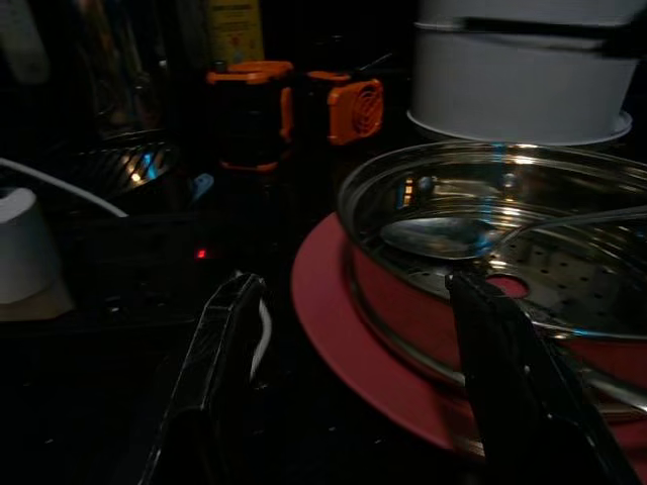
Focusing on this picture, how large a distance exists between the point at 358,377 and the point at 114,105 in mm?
296

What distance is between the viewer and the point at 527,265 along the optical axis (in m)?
0.209

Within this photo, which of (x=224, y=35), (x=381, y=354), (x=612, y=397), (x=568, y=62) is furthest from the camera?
(x=224, y=35)

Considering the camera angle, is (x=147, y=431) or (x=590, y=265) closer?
(x=147, y=431)

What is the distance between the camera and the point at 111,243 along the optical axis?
209mm

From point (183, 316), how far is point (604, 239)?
0.678 feet

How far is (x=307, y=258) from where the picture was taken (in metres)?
0.211

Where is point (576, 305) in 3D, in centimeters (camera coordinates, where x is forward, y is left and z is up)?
(18.6, -11.3, -3.1)

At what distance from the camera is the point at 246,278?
0.334 feet

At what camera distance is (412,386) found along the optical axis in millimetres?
145

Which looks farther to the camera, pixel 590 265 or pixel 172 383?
pixel 590 265

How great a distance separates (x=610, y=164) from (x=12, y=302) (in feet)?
0.897

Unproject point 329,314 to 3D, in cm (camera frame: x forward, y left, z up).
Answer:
(17.7, 0.0, -3.3)

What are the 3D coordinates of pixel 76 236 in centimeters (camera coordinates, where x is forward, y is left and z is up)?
(21.4, 13.3, 0.1)

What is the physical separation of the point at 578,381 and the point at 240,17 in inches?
18.00

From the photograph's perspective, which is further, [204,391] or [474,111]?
[474,111]

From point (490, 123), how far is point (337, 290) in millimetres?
281

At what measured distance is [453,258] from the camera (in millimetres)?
211

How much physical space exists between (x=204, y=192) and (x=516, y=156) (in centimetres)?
23.2

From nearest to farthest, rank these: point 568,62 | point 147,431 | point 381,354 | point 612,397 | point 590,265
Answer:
point 147,431, point 612,397, point 381,354, point 590,265, point 568,62

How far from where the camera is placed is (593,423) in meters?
0.062

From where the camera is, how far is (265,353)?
17.9cm

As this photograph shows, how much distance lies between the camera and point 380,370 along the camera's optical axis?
0.151m
